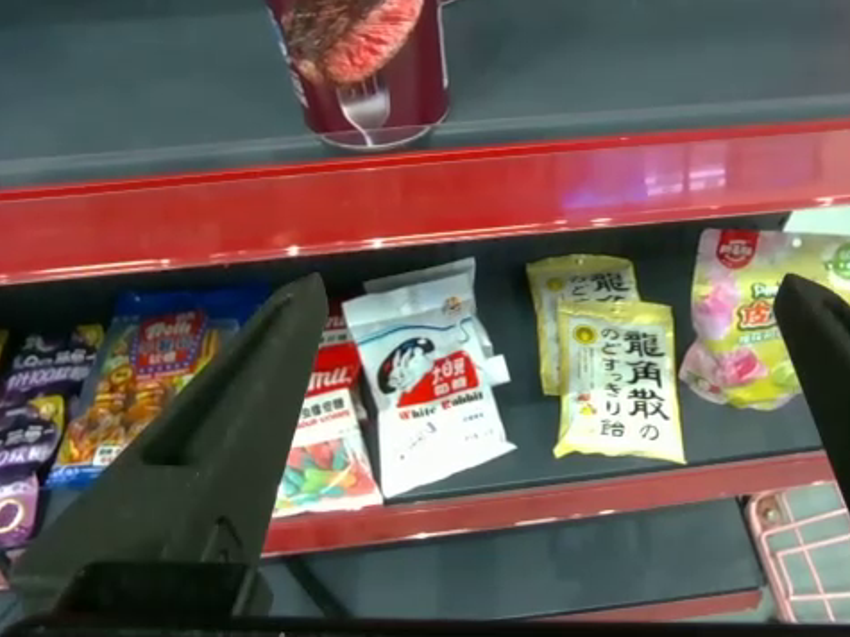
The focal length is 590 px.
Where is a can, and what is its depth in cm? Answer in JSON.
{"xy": [358, 38], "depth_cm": 21.3}
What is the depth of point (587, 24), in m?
0.319
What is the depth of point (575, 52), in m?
0.298
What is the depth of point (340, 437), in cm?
60.0
